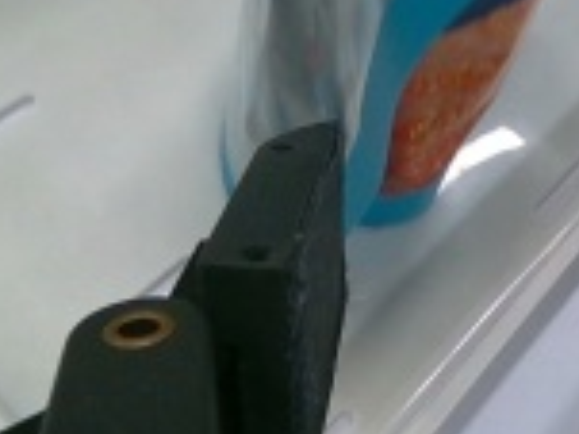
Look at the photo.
Input: Check if the spot at (x=508, y=405) is closer to camera than the spot at (x=78, y=401). Answer in JSON.
Output: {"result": false}
Input: Is the spot at (x=485, y=382) more than 300 millimetres from where the picture was taken? Answer in JSON.
Output: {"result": false}
Input: how far is the spot at (x=174, y=21) from the spot at (x=178, y=86) in real life
Use millimetres. Answer in JSON.
Output: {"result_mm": 23}
Input: What is the distance between the camera and the spot at (x=492, y=240) in millimetres? Answer in JSON.
Output: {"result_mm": 231}
Input: Guess how far the spot at (x=174, y=21) is from the lens. Use millimetres. Answer in JSON.
Output: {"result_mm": 252}
Input: Please determine how far apart the spot at (x=492, y=240) and the spot at (x=485, y=382) are. Use millimetres. Answer in JSON.
Output: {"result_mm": 41}
